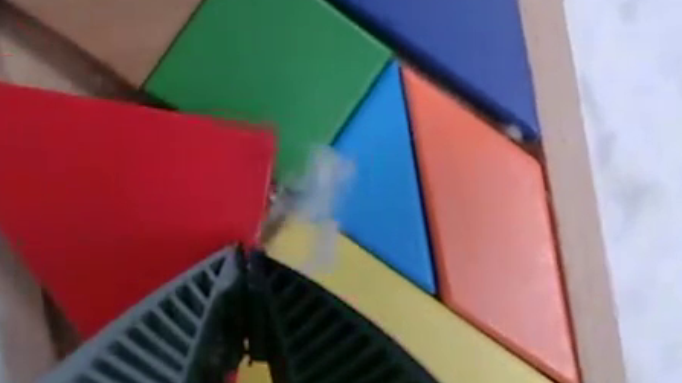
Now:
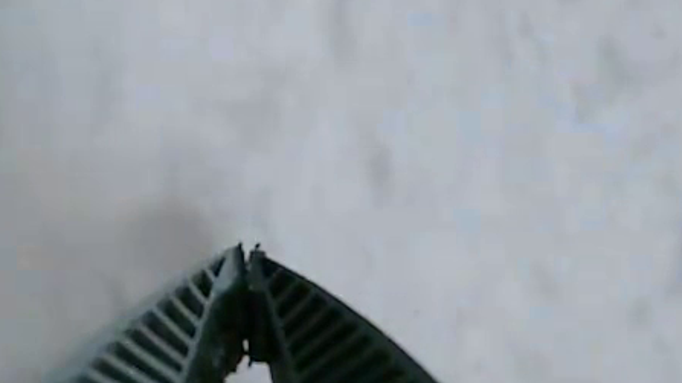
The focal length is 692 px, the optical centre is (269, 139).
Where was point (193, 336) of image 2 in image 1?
on the gripper
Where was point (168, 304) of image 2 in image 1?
on the gripper
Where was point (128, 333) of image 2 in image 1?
on the gripper
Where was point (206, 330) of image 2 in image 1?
on the gripper
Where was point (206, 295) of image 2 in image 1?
on the gripper
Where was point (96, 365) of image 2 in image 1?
on the gripper
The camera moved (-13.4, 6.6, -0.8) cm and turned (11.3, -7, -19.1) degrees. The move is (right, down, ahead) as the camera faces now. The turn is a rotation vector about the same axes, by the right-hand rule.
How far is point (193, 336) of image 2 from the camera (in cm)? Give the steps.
Match in image 1: it moves with the camera, so can't triangulate
Depth ≈ 10.4 cm
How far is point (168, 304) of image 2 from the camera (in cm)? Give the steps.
Match in image 1: it moves with the camera, so can't triangulate
Depth ≈ 10.8 cm
